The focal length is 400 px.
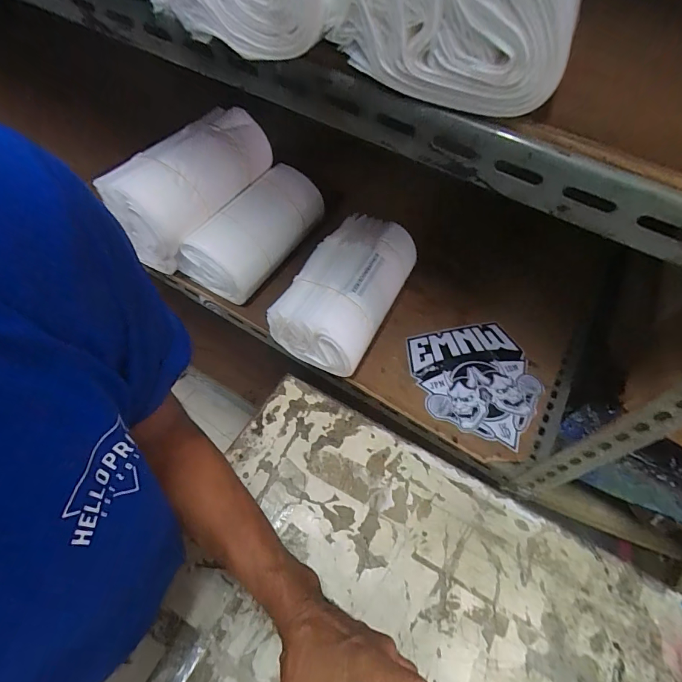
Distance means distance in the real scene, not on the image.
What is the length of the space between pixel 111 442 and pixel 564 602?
54.8 cm

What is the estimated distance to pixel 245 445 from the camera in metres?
0.56

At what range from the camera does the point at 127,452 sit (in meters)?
0.24

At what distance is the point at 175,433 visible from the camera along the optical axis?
0.38 m

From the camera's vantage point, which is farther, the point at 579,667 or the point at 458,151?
the point at 579,667

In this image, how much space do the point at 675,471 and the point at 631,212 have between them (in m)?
0.65

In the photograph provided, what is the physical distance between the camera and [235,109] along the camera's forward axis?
0.61m

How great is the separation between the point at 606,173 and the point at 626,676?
54.8cm

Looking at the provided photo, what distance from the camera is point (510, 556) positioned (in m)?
0.51

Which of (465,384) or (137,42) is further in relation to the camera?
(465,384)

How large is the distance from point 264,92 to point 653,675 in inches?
29.09

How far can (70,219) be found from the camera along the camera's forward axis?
8.51 inches

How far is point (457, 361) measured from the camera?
0.63 meters

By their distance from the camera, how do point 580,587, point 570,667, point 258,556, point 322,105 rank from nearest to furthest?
point 322,105 → point 258,556 → point 570,667 → point 580,587

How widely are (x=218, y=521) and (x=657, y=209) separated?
0.41m

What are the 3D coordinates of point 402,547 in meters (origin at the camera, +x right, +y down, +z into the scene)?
(0.079, 0.265, 0.508)

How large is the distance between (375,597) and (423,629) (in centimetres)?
6.4

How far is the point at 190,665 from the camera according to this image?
42.5cm

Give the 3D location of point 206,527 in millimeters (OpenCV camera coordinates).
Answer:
(-123, 171, 361)

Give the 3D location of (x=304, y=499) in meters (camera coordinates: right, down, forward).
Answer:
(-0.049, 0.212, 0.528)

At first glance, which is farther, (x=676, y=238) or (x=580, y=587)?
(x=580, y=587)

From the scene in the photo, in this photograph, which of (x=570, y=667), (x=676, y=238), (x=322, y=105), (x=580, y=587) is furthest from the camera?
(x=580, y=587)

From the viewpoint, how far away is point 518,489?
0.55m
